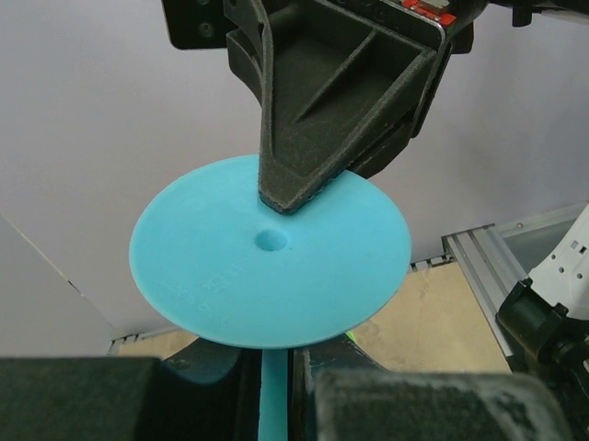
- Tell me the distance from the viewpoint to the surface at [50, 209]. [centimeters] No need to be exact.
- 71 cm
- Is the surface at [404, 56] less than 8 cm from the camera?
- nope
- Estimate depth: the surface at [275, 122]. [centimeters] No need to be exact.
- 14 cm
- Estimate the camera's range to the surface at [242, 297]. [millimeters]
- 93 mm
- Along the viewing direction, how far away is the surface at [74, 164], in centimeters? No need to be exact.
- 66 cm
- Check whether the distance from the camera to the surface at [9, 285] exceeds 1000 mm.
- nope
